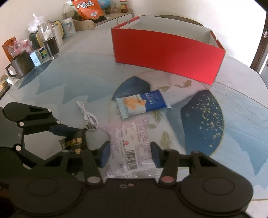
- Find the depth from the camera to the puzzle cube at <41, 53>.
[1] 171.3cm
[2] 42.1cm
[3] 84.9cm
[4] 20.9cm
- 2
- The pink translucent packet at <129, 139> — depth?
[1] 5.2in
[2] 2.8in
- 1
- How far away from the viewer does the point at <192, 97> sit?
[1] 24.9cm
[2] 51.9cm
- 1
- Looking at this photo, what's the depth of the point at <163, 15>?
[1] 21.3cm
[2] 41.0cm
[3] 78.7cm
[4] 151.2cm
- 3
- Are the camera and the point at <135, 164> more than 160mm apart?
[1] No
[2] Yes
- 1
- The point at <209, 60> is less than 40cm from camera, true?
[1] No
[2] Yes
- 2
